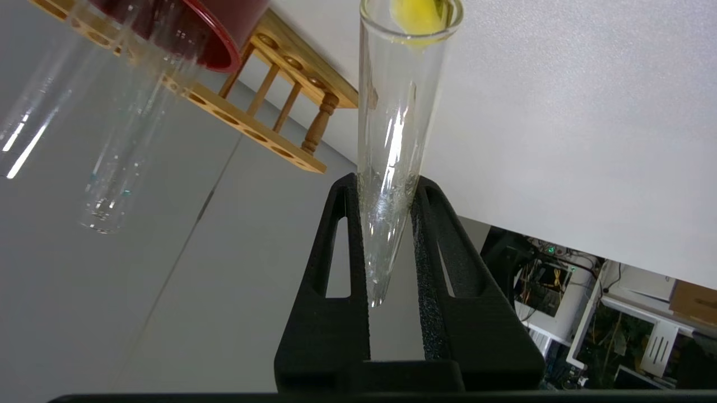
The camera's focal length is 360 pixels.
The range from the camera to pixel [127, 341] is 483 millimetres.
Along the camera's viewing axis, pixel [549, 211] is 427 millimetres out.
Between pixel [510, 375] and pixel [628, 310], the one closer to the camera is pixel [510, 375].
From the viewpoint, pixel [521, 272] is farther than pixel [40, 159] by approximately 2449 millimetres.
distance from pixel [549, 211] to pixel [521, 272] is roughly 2695 millimetres
